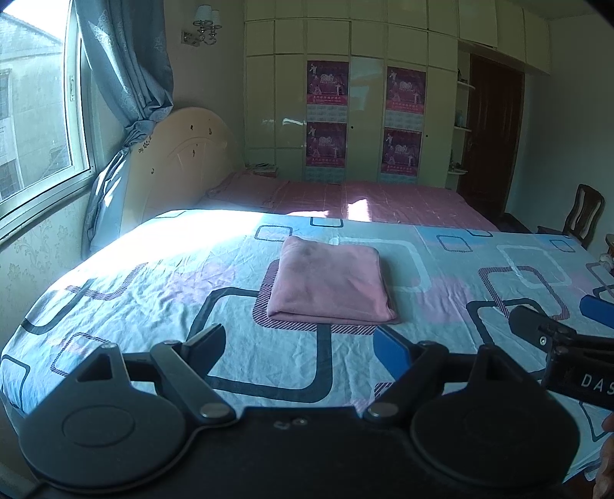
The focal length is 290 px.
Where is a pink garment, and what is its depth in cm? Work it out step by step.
Location: (322, 283)
Edges: (276, 277), (384, 285)
Apparent size = sqrt((384 - 276)**2 + (285 - 277)**2) = 108 px
Actual size ~ 22.0 cm
Distance = focal length * actual size / apparent size = 290 * 22.0 / 108 = 59.1 cm
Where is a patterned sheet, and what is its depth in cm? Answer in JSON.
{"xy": [184, 272], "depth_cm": 64.1}
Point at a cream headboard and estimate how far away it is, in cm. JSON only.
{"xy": [190, 151], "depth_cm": 155.1}
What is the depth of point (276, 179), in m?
2.335
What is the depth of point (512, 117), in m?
2.531
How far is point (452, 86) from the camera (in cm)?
214.7
